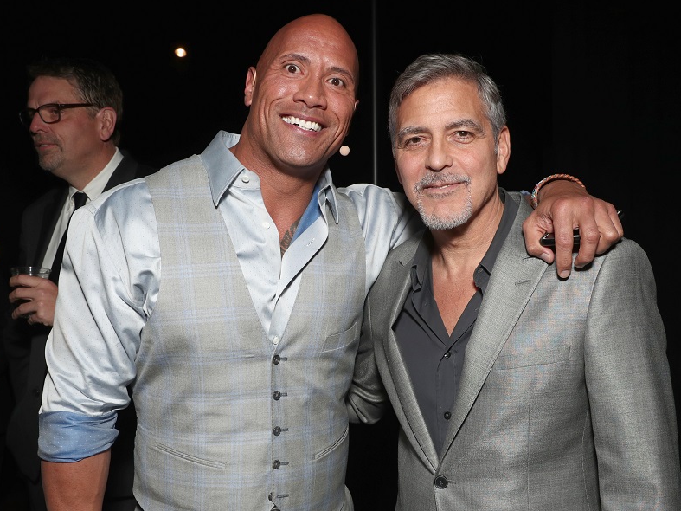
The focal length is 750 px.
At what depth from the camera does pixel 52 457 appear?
1667mm

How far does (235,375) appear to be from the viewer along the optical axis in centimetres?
163

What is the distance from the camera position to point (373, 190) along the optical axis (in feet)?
6.92

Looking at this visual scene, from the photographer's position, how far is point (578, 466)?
5.19 feet

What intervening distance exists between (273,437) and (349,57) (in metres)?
0.94

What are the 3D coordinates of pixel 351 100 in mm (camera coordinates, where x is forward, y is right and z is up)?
(1881, 29, 386)

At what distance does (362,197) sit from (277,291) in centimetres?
49

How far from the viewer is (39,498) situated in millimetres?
2593

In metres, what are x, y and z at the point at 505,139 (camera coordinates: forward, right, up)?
(1.89, 0.42, 0.30)

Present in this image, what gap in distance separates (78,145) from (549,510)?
77.3 inches

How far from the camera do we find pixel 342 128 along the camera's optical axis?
186 cm

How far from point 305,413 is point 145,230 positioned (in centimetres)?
53

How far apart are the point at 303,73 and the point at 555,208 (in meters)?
0.69

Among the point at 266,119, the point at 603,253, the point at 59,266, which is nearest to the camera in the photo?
the point at 603,253

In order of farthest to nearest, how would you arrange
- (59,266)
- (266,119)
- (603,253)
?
(59,266) > (266,119) > (603,253)

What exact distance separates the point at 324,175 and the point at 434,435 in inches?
27.8

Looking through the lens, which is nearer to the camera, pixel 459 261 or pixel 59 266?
pixel 459 261

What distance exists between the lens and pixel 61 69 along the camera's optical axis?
2.75m

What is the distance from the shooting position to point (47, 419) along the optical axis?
5.46 feet

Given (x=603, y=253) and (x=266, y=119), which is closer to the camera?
(x=603, y=253)

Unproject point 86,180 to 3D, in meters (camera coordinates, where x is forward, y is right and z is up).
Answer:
(2.69, -0.89, 0.26)

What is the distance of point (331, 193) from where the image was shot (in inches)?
74.6

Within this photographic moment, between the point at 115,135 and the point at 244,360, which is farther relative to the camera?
the point at 115,135
